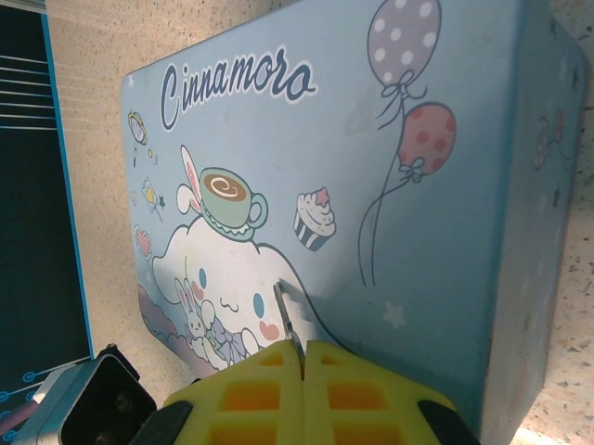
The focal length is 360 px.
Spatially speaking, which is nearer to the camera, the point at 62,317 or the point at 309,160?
the point at 309,160

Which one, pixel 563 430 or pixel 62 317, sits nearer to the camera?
pixel 563 430

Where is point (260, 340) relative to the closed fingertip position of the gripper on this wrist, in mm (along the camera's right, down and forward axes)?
(-13, 2, 22)

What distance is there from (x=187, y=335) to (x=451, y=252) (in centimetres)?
12.5

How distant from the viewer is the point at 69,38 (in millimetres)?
481

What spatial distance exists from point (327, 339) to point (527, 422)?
96 mm

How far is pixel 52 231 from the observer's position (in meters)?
0.640

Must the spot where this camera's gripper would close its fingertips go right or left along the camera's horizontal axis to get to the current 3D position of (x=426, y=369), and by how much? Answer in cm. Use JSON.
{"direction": "right", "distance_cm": 2.4}

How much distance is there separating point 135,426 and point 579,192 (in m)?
0.199

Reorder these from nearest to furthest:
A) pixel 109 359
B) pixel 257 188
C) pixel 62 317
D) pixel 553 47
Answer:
pixel 553 47 → pixel 257 188 → pixel 109 359 → pixel 62 317

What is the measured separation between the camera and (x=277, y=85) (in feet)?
0.300

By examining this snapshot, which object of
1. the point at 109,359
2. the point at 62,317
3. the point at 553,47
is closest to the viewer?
the point at 553,47

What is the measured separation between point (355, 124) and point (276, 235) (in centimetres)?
3.9

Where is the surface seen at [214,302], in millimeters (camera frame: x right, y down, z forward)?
(-30, 28, 133)

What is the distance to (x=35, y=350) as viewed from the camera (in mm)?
635

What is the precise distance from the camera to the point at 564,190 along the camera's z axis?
0.335 feet

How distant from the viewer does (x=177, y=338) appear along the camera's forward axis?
0.537 feet

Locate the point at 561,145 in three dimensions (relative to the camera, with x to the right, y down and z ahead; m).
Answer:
(0.065, -0.020, 0.089)

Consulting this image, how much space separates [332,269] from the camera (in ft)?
0.285

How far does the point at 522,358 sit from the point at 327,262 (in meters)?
0.055

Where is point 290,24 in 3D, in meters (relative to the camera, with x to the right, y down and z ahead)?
(-0.002, -0.048, 0.086)

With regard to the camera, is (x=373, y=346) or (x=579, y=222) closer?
(x=373, y=346)

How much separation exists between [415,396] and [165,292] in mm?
129

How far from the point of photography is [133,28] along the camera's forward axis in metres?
0.331

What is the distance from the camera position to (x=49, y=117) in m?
0.624

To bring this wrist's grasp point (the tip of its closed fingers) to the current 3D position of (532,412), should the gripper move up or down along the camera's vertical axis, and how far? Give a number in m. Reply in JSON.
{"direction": "down", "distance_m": 0.033}

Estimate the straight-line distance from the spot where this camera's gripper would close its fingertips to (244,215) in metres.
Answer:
0.045
